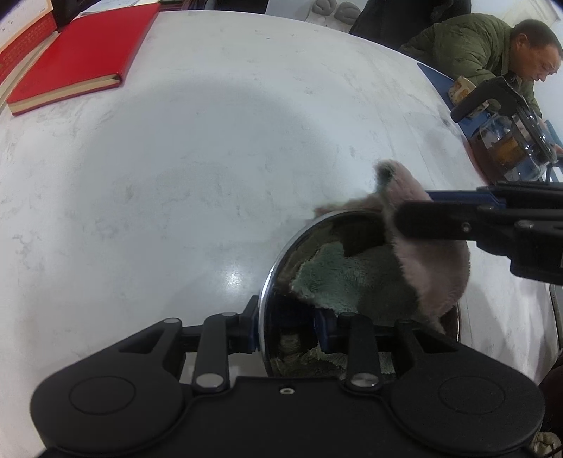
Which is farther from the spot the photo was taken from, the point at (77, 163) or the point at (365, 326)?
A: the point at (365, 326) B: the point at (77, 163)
B
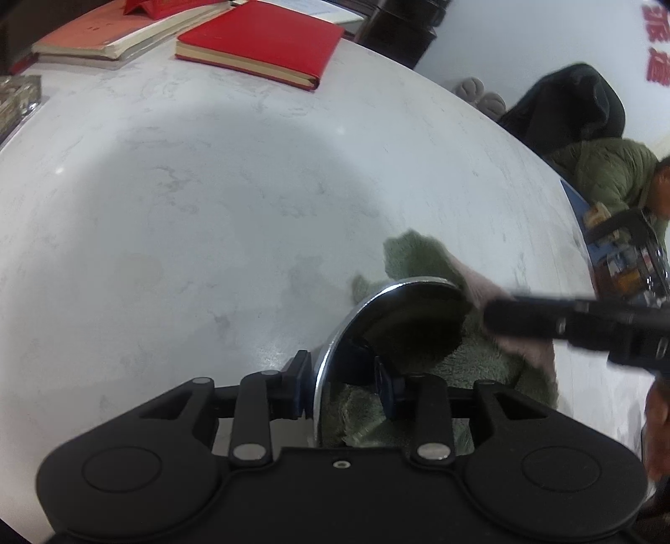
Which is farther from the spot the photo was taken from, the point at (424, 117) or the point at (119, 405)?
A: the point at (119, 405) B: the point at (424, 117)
B
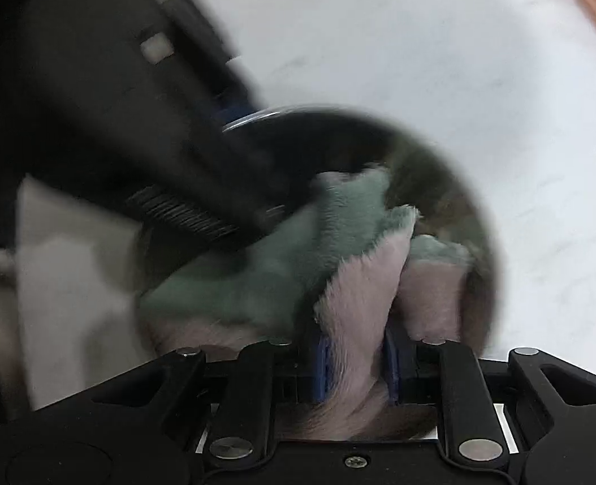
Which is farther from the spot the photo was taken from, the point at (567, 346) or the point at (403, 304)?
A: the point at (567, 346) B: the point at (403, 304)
A
